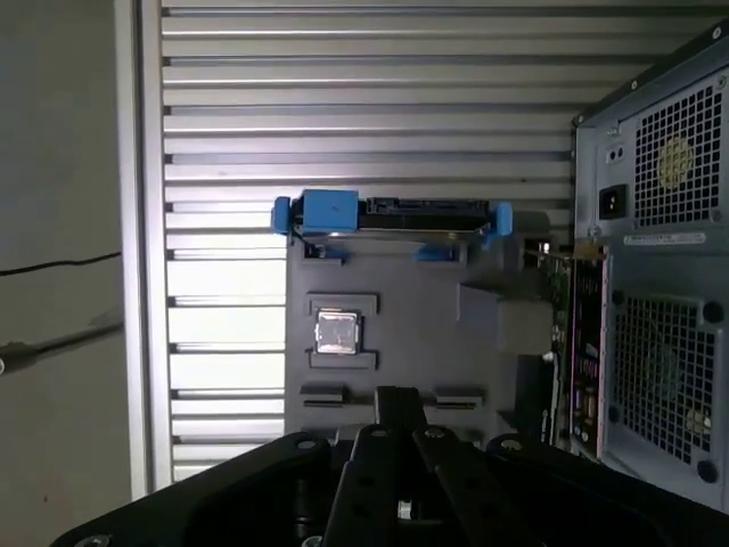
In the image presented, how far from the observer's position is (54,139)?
115.9 cm

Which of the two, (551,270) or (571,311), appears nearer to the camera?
(551,270)

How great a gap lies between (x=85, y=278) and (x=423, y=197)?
1120 mm

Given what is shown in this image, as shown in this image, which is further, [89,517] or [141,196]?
[89,517]

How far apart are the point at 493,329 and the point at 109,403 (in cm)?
123.9

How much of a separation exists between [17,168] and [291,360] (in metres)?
1.211

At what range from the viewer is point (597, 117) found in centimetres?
33.7

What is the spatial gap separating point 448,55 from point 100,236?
110.6 centimetres

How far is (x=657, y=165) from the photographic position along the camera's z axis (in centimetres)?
28.5

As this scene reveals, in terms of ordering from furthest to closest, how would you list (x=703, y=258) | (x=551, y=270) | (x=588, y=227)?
1. (x=588, y=227)
2. (x=551, y=270)
3. (x=703, y=258)

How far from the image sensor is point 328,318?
0.358 meters

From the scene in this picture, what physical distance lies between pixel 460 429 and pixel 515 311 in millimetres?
174

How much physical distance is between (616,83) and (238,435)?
434mm

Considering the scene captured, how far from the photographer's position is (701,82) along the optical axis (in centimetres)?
24.9

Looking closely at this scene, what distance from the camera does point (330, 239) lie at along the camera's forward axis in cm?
25.6

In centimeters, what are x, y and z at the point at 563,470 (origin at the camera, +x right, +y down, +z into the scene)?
(4.3, 4.2, 9.7)

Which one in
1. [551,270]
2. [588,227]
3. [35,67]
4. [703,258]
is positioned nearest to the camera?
[703,258]

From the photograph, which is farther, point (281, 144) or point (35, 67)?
point (35, 67)

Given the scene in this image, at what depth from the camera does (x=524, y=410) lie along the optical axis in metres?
0.331

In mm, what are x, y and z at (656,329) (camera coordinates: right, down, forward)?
(175, 31, 267)

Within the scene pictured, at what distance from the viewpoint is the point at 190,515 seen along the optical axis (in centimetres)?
8.0

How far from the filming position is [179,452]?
15.06 inches

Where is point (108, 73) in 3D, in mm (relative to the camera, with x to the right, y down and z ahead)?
(-661, -530, 1148)
